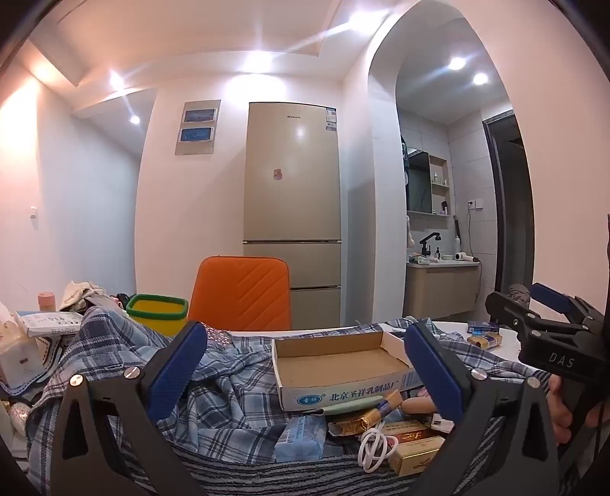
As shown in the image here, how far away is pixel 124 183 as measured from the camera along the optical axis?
2.608 metres

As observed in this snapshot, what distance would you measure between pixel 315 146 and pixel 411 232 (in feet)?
3.946

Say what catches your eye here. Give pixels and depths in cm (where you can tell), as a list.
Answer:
- orange chair [239,293]: 76.2 cm
- white cable [376,446]
- blue plaid cloth [214,388]: 28.4 cm
- striped grey cloth [266,473]
- fridge [293,213]: 120.3 cm
- empty cardboard box [339,362]: 41.3 cm

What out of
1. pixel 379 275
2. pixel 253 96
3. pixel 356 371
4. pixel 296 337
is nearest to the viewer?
pixel 356 371

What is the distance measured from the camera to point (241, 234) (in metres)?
1.651

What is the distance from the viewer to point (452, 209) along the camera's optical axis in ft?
6.533

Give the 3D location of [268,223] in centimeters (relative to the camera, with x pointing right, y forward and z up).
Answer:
(-18.0, 118.0, 16.2)

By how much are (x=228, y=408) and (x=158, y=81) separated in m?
2.487

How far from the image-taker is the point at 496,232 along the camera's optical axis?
1.517 metres

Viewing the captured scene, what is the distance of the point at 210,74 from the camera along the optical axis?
1.502 meters

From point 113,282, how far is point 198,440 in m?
3.396

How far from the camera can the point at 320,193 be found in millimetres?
1228

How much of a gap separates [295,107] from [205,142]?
807 millimetres

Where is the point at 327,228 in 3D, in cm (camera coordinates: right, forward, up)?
(12.6, 124.3, 14.1)

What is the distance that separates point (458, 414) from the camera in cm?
5.4

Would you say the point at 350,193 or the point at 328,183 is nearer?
the point at 328,183

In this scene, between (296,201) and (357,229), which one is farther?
(357,229)

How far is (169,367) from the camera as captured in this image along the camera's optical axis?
70 millimetres
